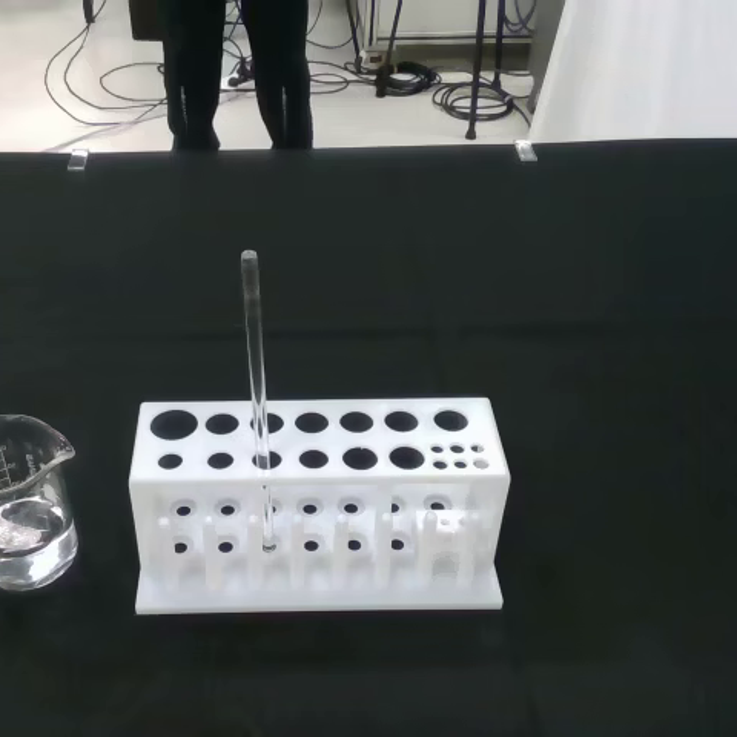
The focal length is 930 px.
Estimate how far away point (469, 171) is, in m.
1.022
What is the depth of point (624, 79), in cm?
157.8
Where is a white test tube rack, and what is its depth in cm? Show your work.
Position in the image: (390, 487)
Endpoints: (133, 508), (504, 503)
Span in pixels = sqrt((504 - 133)^2 + (508 - 503)^2) = 371 px
True span ≈ 22.6 cm
Distance from the camera = focal length * true span / span in pixels = 930 * 22.6 / 371 = 56.7 cm
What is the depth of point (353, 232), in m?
0.928
